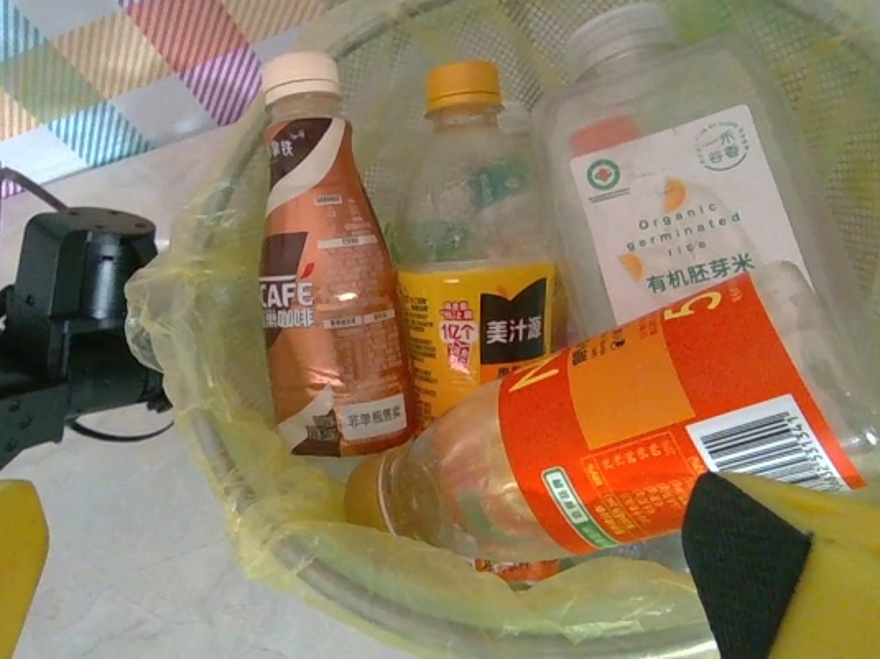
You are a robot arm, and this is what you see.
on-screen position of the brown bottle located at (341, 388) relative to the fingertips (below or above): above
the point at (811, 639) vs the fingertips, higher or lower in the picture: lower
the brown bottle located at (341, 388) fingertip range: 15.2 centimetres
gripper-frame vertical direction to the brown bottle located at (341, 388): down
